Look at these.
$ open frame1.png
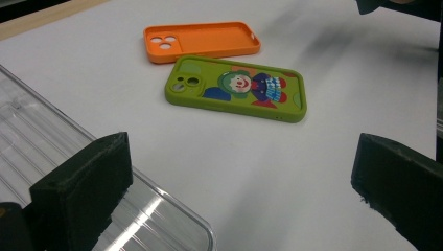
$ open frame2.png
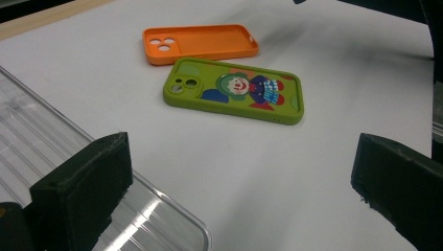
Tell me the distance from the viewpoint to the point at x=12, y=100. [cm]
about 22.9 centimeters
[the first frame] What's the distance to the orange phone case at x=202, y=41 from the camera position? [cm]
about 32.1 centimeters
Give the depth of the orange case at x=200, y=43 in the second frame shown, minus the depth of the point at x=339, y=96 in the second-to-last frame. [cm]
5.3 centimeters
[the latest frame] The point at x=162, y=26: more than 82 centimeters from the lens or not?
no
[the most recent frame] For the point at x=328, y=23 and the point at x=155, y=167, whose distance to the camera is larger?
the point at x=328, y=23
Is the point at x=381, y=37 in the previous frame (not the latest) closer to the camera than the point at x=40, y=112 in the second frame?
no
